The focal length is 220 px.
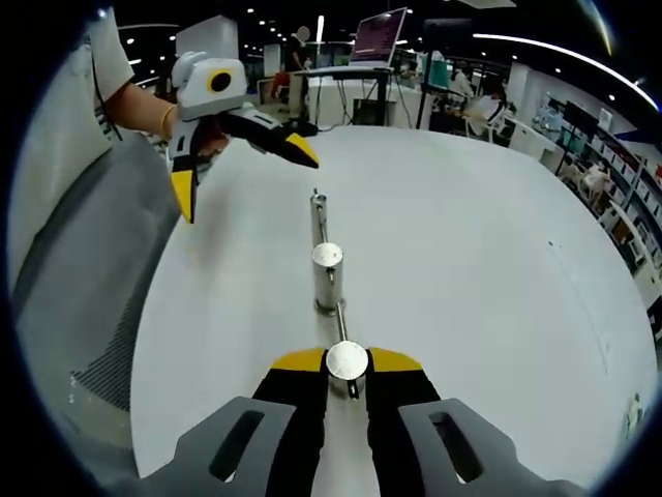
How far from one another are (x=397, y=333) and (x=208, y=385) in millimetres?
160

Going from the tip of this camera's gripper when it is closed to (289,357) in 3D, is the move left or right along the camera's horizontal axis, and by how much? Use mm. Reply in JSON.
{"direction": "left", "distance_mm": 28}

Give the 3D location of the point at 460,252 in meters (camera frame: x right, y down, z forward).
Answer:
(0.138, -0.001, 0.228)

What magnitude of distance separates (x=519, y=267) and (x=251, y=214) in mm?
352

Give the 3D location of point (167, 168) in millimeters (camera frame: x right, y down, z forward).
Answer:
(-290, -141, 257)

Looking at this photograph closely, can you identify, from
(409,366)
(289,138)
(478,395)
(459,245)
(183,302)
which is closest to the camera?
(409,366)

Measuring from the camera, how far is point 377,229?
9.69 inches

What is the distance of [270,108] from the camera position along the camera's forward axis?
11.805ft

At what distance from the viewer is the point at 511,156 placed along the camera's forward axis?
54.3 centimetres

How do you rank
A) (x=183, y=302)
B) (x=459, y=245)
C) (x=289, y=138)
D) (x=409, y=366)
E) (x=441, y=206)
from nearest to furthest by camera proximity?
(x=409, y=366)
(x=183, y=302)
(x=289, y=138)
(x=459, y=245)
(x=441, y=206)

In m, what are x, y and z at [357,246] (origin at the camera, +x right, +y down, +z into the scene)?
(0.016, -0.006, 0.227)

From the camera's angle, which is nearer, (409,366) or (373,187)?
(409,366)

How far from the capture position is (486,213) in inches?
11.20

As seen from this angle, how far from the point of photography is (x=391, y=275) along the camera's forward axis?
0.669ft

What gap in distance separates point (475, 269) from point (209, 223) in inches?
12.91

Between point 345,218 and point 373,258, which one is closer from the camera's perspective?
point 373,258

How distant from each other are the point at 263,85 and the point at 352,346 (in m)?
5.429

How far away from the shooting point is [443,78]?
120.4 cm

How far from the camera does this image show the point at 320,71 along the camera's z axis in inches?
17.05

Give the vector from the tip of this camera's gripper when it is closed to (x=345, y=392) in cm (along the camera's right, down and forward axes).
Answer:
(-0.1, 3.8, 0.8)

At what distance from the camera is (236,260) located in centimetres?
20.9

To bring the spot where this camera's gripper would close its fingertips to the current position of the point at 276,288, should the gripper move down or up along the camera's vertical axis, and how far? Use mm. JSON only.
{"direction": "up", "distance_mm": 30}

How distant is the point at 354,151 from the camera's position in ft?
1.302

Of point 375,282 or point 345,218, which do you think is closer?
point 375,282

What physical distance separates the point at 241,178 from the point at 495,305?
39.7 centimetres

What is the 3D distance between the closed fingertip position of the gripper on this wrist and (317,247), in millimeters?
69

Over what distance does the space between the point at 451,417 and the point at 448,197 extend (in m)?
0.320
